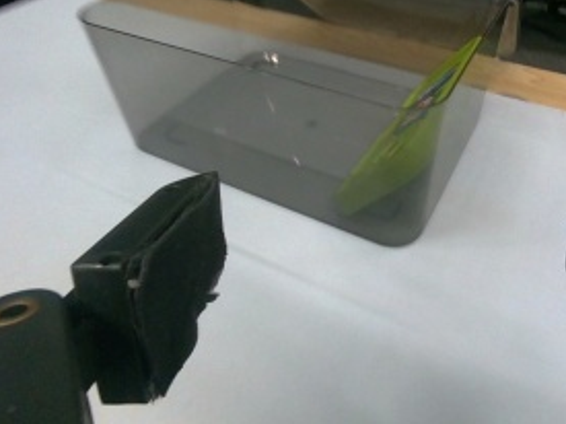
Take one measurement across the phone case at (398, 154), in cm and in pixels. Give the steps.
Actual size: about 10.7 cm
Edge pixels: (354, 213), (475, 54)
Apparent size = sqrt((475 - 354)^2 + (213 - 54)^2) = 200 px
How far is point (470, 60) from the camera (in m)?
0.230
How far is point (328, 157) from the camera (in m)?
0.236
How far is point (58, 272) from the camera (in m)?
0.246
